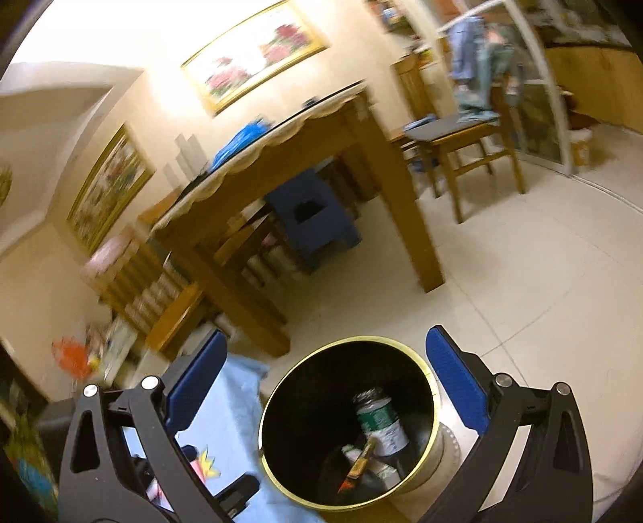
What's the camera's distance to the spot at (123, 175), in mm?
Estimated at 1896 mm.

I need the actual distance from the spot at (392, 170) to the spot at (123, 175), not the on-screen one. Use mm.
Roughly 2776 mm.

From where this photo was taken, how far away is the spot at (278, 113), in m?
I'd estimate 1.842 m.

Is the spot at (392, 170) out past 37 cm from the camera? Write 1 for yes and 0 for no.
1

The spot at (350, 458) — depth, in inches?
About 12.2 in.

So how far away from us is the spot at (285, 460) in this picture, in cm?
27.0 cm or so.

